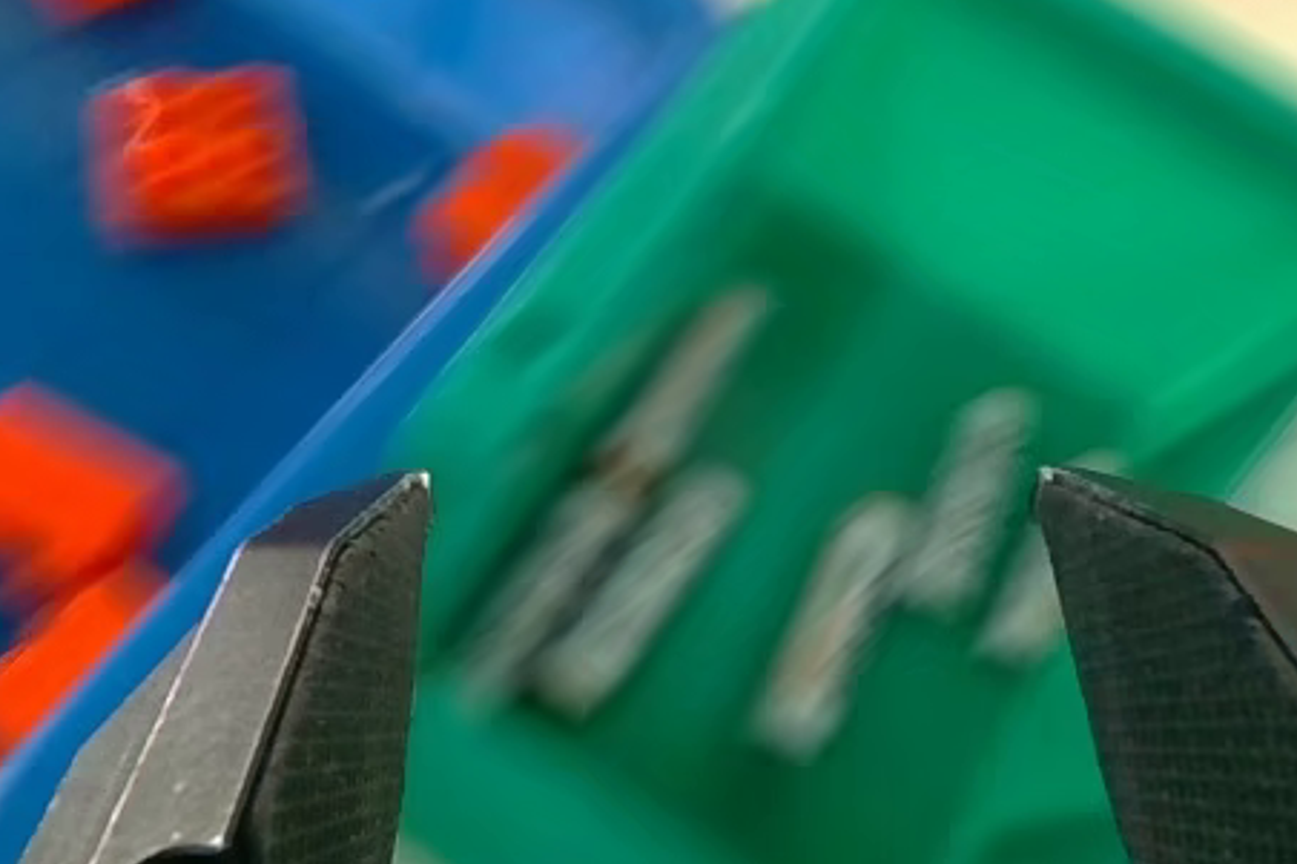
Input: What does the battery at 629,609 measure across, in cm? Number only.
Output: 1.3
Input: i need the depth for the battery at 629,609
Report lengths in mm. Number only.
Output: 196
